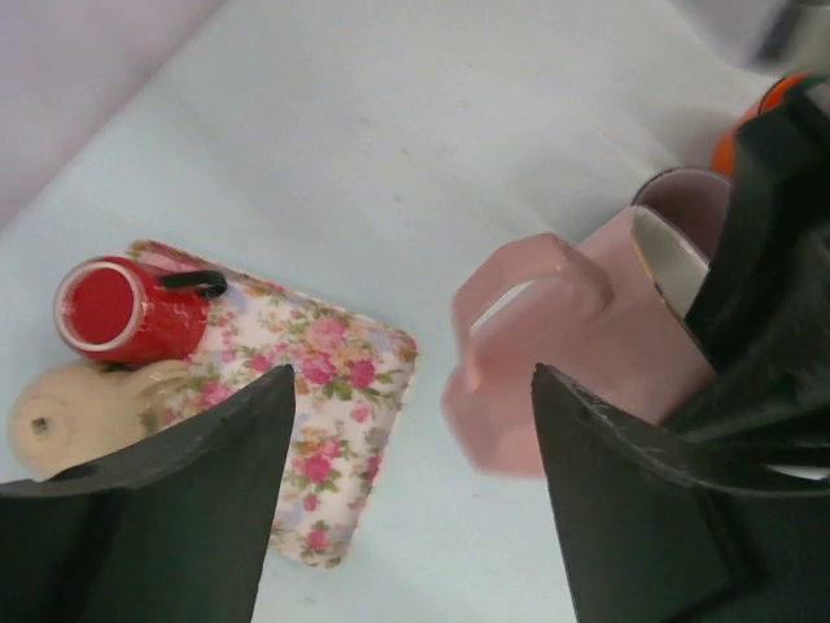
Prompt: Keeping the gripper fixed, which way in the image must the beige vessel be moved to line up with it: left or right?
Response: right

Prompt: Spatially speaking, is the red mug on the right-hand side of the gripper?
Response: No

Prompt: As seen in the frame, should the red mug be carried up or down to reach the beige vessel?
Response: down

